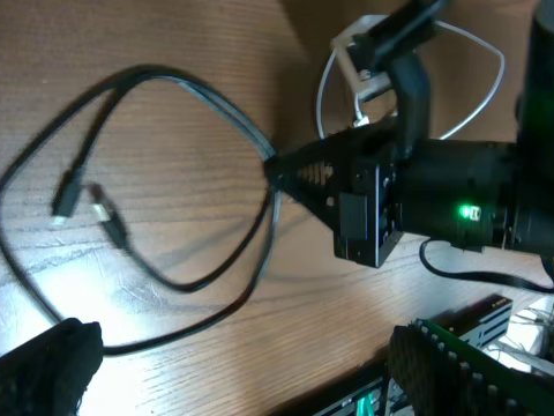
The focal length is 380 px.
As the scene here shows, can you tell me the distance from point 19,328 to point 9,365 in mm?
183

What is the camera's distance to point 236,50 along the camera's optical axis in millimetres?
251

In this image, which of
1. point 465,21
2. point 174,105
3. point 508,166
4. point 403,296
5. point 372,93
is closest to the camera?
point 508,166

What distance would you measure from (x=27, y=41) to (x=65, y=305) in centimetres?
15.1

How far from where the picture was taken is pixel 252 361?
12.90 inches

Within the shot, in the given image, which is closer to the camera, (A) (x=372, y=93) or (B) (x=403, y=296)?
(A) (x=372, y=93)

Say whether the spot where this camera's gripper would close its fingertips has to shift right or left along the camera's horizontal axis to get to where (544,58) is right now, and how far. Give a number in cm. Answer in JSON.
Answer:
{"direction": "right", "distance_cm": 10.3}

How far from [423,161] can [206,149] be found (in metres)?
0.136

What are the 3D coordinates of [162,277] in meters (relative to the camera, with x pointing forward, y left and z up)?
(0.257, 0.081, -0.049)

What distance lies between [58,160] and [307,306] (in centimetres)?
24.6

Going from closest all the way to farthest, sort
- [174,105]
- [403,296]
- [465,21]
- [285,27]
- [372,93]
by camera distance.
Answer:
[372,93]
[174,105]
[285,27]
[465,21]
[403,296]

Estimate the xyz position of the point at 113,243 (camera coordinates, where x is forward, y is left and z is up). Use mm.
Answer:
(231, 104, -22)

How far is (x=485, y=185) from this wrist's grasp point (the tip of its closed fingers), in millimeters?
153

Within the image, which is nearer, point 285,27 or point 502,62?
point 285,27

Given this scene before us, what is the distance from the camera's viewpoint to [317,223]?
1.102ft

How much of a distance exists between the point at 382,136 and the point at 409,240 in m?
0.237

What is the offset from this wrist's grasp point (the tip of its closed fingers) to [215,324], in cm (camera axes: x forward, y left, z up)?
(20.0, 4.1, -5.8)

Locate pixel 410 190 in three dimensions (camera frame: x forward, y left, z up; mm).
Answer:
(210, -72, 10)

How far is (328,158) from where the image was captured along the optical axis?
240 mm

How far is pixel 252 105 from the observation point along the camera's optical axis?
268mm

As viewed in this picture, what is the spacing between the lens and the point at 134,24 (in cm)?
21.0

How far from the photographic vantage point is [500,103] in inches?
18.57

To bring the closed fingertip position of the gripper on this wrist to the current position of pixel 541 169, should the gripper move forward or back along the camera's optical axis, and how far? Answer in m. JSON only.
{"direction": "forward", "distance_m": 0.069}

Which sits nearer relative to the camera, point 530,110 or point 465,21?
point 530,110

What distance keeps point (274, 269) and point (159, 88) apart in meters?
0.170

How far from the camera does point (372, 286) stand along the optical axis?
0.406 m

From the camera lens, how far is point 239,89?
260 mm
